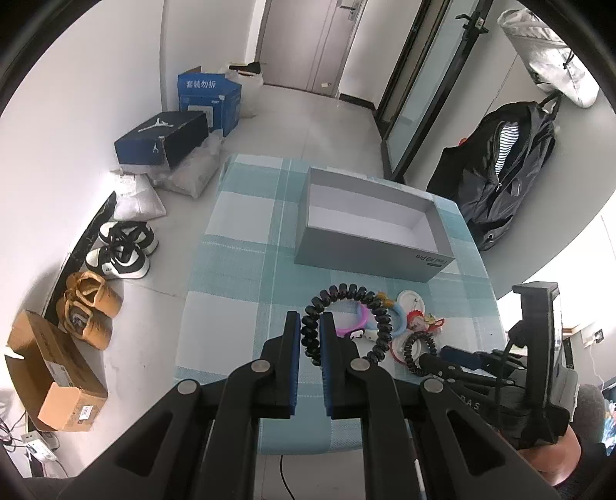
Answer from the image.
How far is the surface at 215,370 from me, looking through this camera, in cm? 18
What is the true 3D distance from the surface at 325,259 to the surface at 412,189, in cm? 27
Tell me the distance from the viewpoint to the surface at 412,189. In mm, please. 403
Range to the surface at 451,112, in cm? 69
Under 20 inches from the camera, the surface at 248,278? yes
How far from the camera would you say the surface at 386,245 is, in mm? 227
